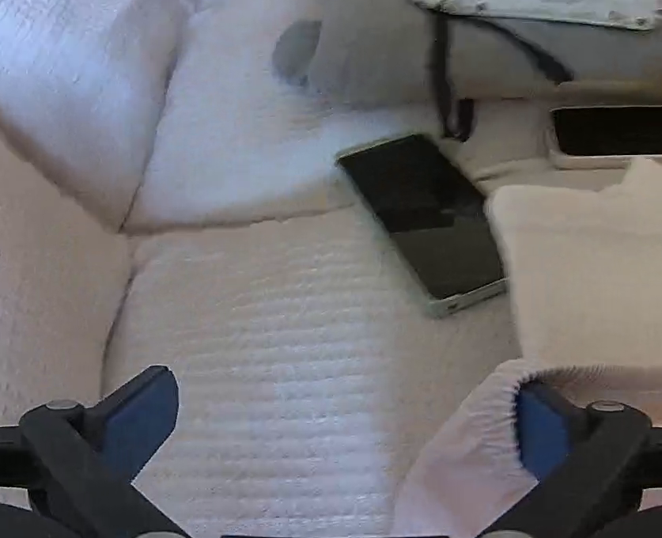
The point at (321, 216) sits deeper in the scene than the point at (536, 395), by 27.1 cm.
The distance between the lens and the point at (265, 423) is 29.4 cm.
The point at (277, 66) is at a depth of 45.0 cm.
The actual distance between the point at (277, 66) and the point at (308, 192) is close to 12.1 cm.
